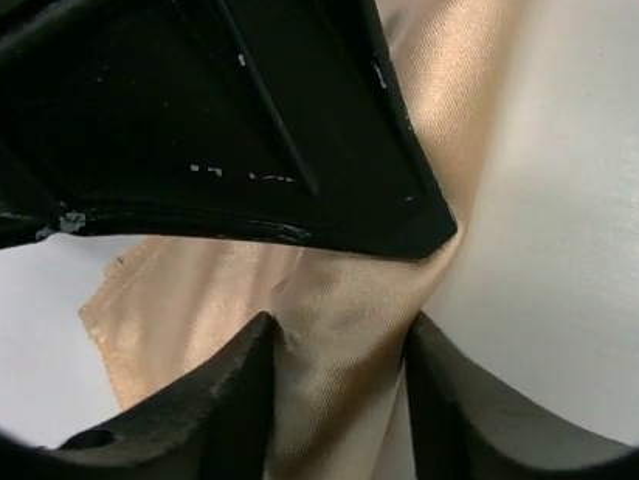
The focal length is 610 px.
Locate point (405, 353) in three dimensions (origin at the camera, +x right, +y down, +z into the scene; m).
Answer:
(0.021, 0.028, 0.150)

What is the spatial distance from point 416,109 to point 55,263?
0.146 m

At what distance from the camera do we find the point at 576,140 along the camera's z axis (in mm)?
139

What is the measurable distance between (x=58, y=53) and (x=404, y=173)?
65 millimetres

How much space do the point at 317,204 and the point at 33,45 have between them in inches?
2.10

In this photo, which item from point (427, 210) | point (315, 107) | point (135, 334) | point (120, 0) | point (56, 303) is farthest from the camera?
point (56, 303)

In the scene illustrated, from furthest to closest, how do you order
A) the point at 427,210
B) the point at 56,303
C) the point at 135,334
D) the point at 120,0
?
1. the point at 56,303
2. the point at 135,334
3. the point at 427,210
4. the point at 120,0

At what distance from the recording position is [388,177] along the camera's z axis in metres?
0.119

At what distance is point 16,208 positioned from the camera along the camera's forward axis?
0.275 feet

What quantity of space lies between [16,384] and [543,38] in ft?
0.676

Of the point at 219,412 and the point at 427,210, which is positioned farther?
the point at 427,210

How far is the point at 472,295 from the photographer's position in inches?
5.79

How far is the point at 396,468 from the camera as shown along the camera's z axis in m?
0.151

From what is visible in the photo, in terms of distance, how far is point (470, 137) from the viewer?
14.2cm

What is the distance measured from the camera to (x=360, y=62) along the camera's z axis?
10.8 centimetres

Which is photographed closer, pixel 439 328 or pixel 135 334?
pixel 439 328

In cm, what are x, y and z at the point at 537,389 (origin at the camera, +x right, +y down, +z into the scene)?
(5.0, 3.4, 13.8)

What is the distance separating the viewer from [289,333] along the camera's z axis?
142 millimetres

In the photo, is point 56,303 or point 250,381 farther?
point 56,303

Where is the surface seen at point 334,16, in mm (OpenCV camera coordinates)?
(2, -37, 102)

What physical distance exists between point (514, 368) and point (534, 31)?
81 mm

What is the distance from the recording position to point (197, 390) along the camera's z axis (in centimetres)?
9.8

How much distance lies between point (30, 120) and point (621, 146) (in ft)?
0.391
